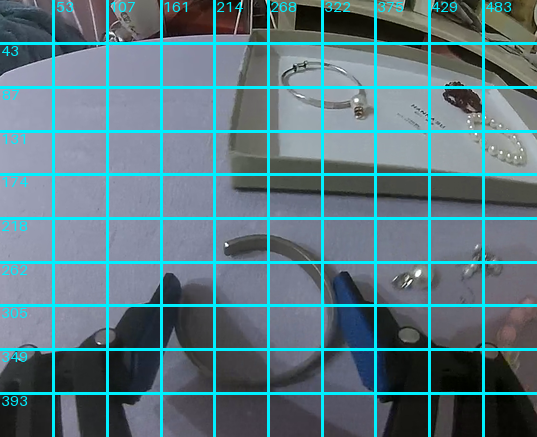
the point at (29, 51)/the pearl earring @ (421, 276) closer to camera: the pearl earring @ (421, 276)
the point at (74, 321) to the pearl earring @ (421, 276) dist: 16.4cm
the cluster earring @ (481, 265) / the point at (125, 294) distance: 18.5cm
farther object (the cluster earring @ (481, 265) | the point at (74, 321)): the cluster earring @ (481, 265)
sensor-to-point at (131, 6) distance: 39.4cm
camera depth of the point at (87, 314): 11.2cm
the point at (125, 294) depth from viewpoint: 12.0cm
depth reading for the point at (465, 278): 12.8cm
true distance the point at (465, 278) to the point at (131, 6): 61.4cm
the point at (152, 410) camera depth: 9.1cm
